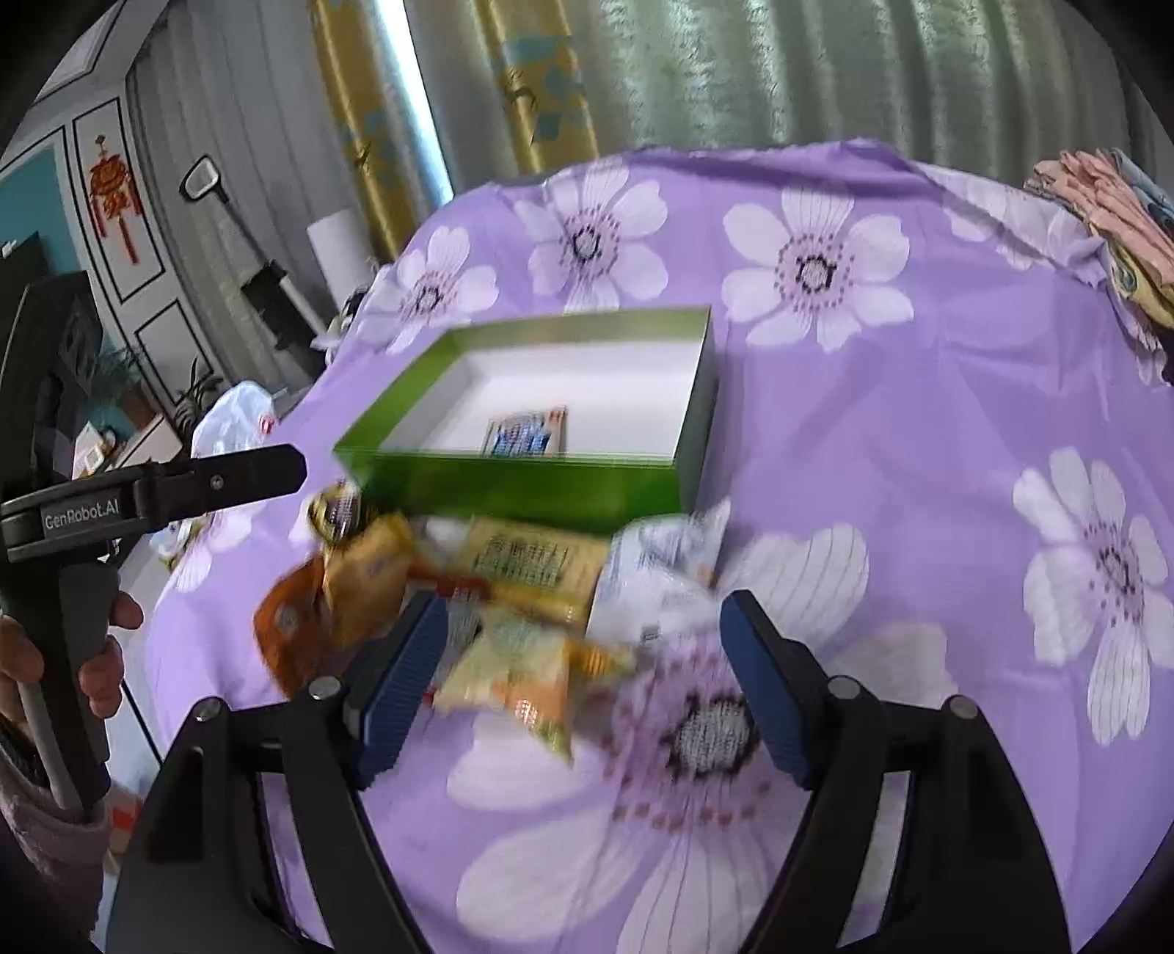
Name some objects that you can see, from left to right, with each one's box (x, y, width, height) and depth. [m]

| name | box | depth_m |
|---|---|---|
| white plastic bag | [150, 381, 126, 186] | 0.708 |
| orange snack packet | [253, 555, 76, 143] | 0.203 |
| yellow snack packet | [323, 514, 91, 135] | 0.266 |
| green open box | [335, 308, 382, 226] | 0.401 |
| white plastic packet | [412, 516, 58, 50] | 0.319 |
| yellow snack packet | [433, 605, 202, 157] | 0.182 |
| yellow snack packet | [450, 517, 159, 118] | 0.252 |
| white plastic packet | [586, 499, 145, 146] | 0.201 |

